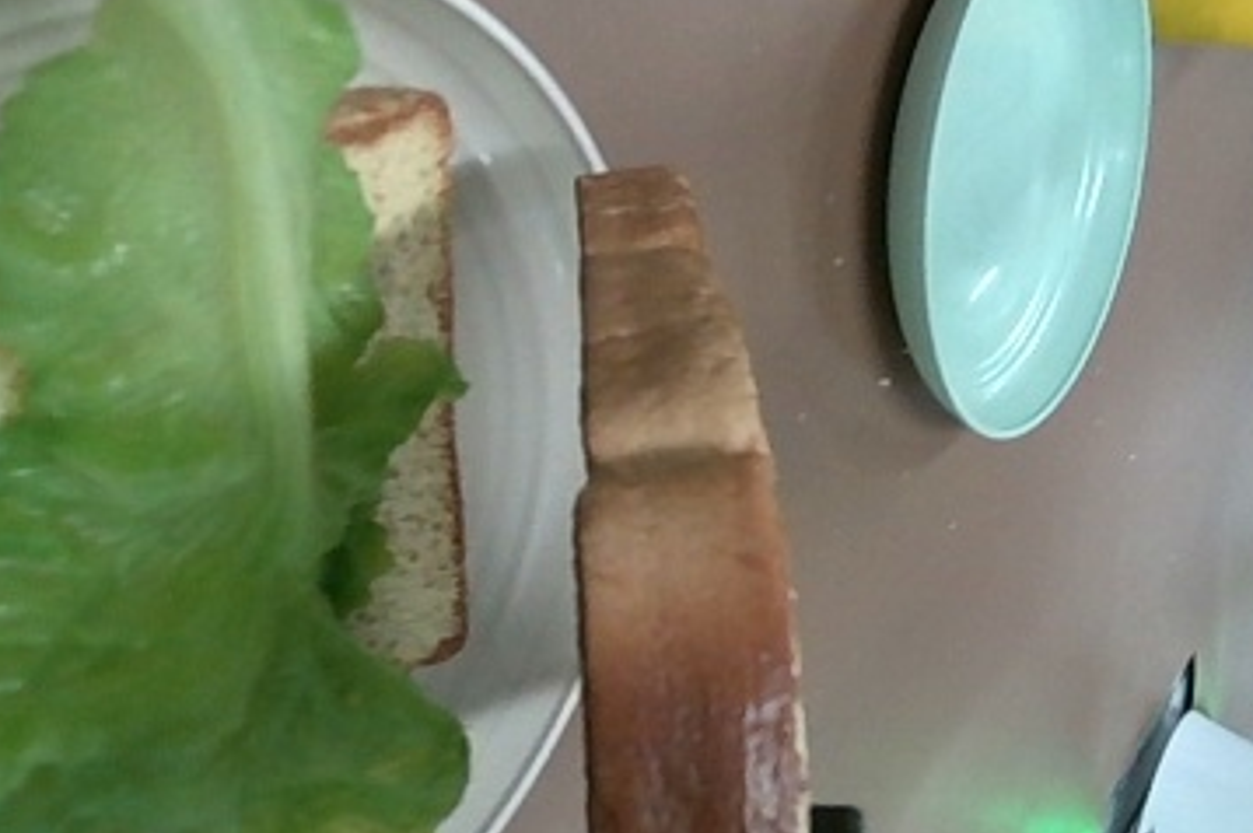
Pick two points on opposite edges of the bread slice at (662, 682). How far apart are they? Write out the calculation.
Real size ≈ 1.9 cm
Opposite edges: (586, 686), (796, 677)
Apparent size = √((796 − 586)² + (686 − 677)²) = 210 px
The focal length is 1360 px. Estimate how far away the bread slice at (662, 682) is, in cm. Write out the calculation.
Distance = focal length × real size ÷ apparent size = 1360 × 1.9 ÷ 210 = 12.3 cm
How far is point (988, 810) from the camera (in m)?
0.663
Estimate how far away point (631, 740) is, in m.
0.122
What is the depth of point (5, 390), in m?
0.184
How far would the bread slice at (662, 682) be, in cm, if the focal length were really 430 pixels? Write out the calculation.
Distance = focal length × real size ÷ apparent size = 430 × 1.9 ÷ 210 = 3.9 cm
